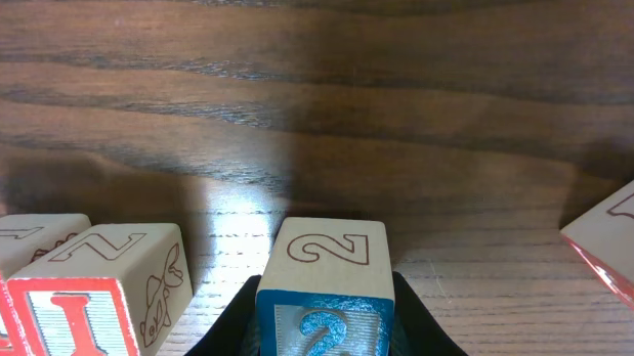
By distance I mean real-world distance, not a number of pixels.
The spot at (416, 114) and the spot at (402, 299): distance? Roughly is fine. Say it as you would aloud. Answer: Five centimetres
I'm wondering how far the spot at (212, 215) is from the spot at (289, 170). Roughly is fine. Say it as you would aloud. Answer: Three centimetres
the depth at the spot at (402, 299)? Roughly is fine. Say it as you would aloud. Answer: Eight centimetres
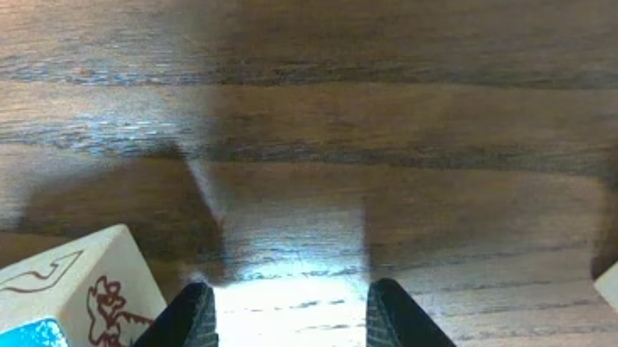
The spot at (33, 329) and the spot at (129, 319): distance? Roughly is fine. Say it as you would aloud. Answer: Two centimetres
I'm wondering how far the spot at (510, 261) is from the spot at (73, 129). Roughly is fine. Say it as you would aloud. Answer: Eight centimetres
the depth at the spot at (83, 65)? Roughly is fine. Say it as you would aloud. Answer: Nine centimetres
